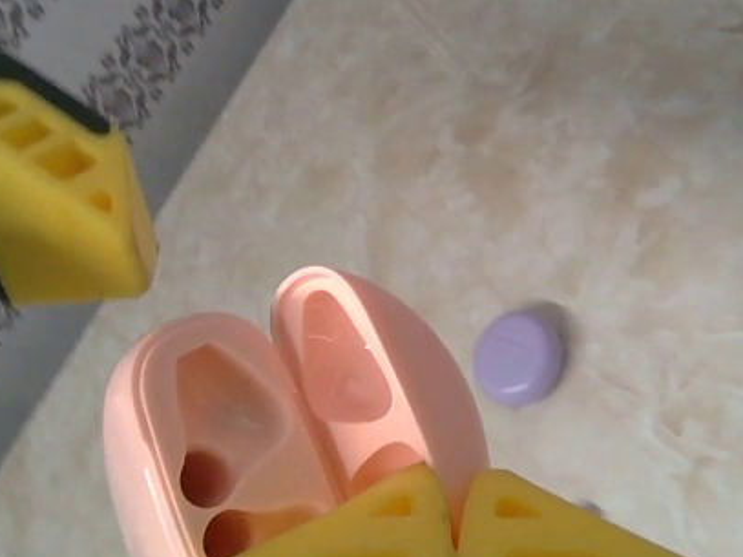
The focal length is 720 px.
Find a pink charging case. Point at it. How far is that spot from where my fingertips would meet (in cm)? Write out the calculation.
Where the fingertips would meet: pixel (459, 511), depth ≈ 9.3 cm
Pink charging case: pixel (241, 431), depth ≈ 9.3 cm
Forward = object depth − fingertip depth = 9.3 − 9.3 = 0.0 cm
Right of the fingertips ≈ -2.8 cm
Down from the fingertips ≈ -1.0 cm
Distance = √(forward² + right² + down²) = √(0.0² + (-2.8)² + (-1.0)²) = 3.0 cm
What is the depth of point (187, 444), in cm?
8.9
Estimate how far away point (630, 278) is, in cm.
36.8
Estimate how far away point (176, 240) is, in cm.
66.7
